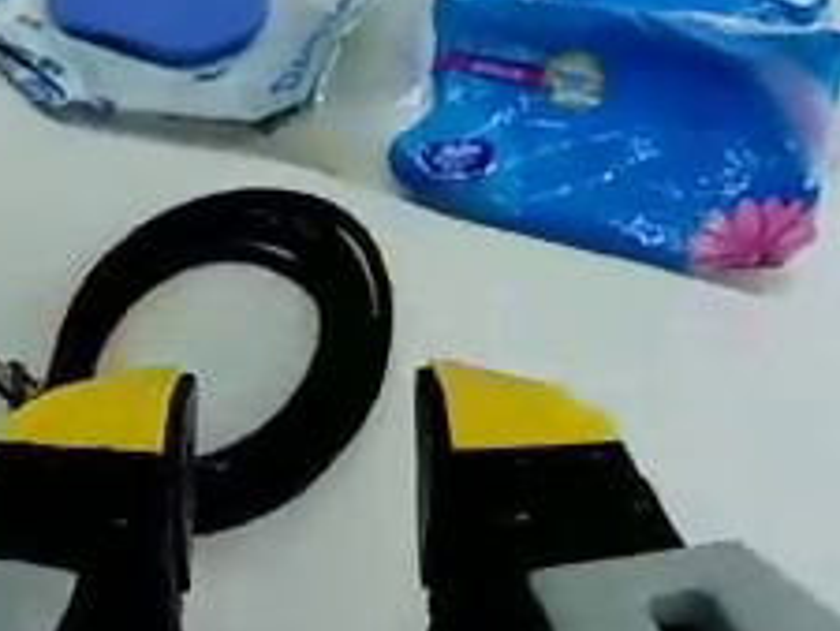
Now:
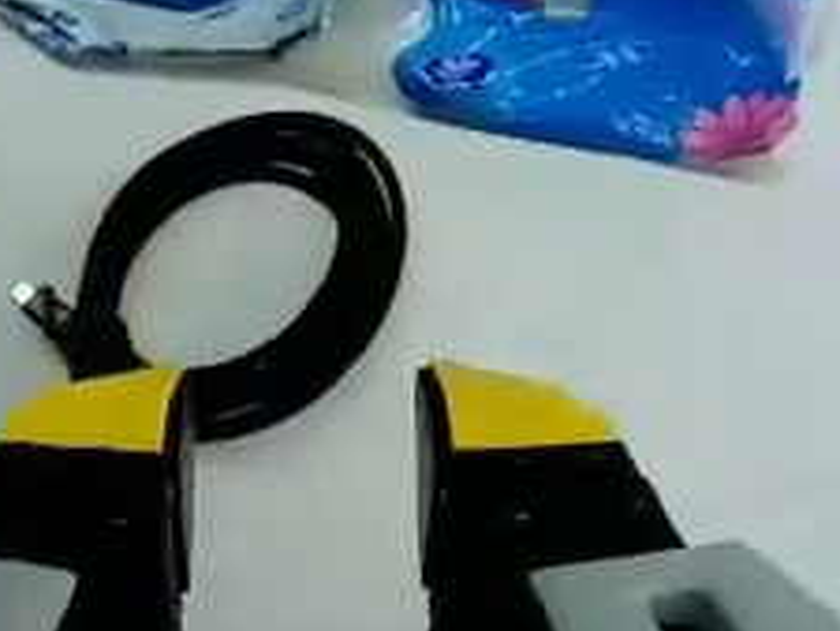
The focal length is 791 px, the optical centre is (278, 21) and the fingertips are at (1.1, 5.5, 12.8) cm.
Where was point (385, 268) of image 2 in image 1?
[370, 363]
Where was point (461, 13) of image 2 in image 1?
[464, 94]
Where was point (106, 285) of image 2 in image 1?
[79, 361]
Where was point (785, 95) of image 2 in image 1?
[803, 203]
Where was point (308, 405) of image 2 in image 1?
[288, 500]
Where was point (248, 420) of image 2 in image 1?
[226, 516]
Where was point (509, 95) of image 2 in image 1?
[510, 188]
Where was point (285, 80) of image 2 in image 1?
[274, 154]
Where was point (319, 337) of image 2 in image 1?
[299, 433]
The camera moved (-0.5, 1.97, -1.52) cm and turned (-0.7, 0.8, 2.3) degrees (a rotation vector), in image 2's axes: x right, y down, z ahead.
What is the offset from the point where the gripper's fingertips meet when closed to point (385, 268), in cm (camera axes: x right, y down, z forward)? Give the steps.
Match in image 1: (370, 363)
Lens distortion: too large to triangulate
Estimated depth: about 20.6 cm
Right of the camera: about 2.9 cm
Down from the camera: about 6.7 cm
Offset = (right, down, depth) - fingertips = (2.9, 6.7, 20.6) - (1.1, 5.5, 12.8) = (1.8, 1.2, 7.8) cm
Between the fingers? no
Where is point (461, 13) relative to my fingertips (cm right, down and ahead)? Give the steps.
Match in image 1: (464, 94)
Lens distortion: small
Without the rotation = (464, 94) rotated by (0.7, -0.8, -2.3) degrees = (455, 77)
Parallax in y = 77 - 13 = 64 px
Pixels from centre = 77 - 21 = 56 px
Depth = (focal length * move down - pixels from centre * move ahead) / parallax = (791 * 1.97 - 56 * (-1.52)) / 64 = (1558.27 - (-85.12)) / 64 = 1643.39 / 64 = 25.7 cm
Right of the camera = (x - centre x) * depth / focal length = (461 - 278) * 25.7 / 791 = 5.9 cm
Down from the camera = (y - centre y) * depth / focal length = (13 - 21) * 25.7 / 791 = -0.3 cm
Offset = (right, down, depth) - fingertips = (5.9, -0.3, 25.7) - (1.1, 5.5, 12.8) = (4.8, -5.8, 12.9) cm
Between the fingers? no
